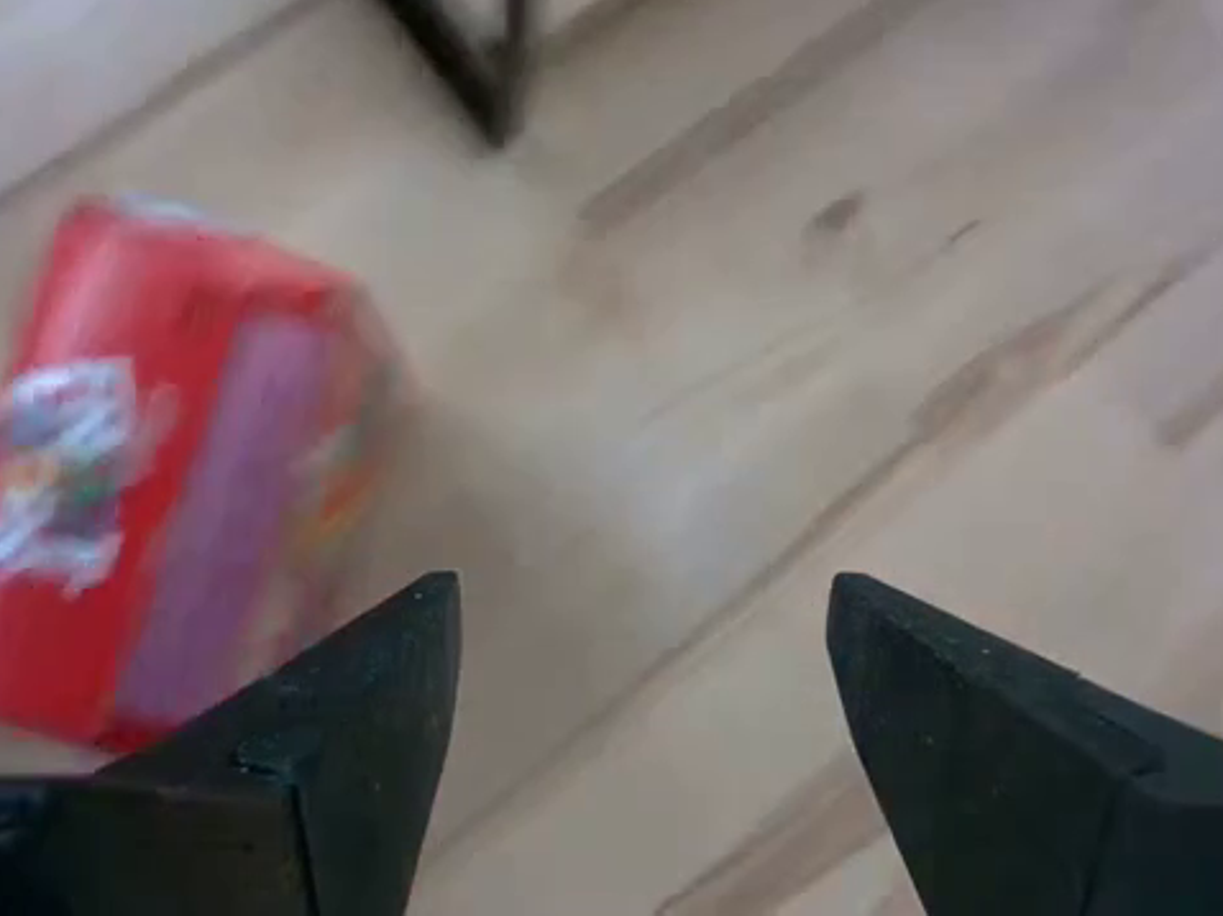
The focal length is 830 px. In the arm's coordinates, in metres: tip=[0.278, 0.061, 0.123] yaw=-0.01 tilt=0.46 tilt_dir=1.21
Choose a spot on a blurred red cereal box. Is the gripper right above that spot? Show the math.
Blurred red cereal box: at (131, 482)
Going straight down, the gripper lands at: (535, 568)
Gap right in the image ≈ -0.066 m
Gap up in the image ≈ 0.016 m
Image right, in the arm's axes = (cos(yaw), sin(yaw)) = (cos(-0.01), sin(-0.01)) = (1.000, -0.010)
Image up, in the arm's axes = (-sin(yaw), cos(yaw)) = (0.010, 1.000)
Move = gap right * image right + gap up * image up = -0.066 * (1.000, -0.010) + 0.016 * (0.010, 1.000) = (-0.066, 0.017) m
Goal = tip + move = (0.278, 0.061) + (-0.066, 0.017) = (0.212, 0.078) m
Length of the move = sqrt((-0.066)^2 + 0.017^2) = 0.068 m
Lined up (within 0.02 m)? 0.068 >= 0.02, so no
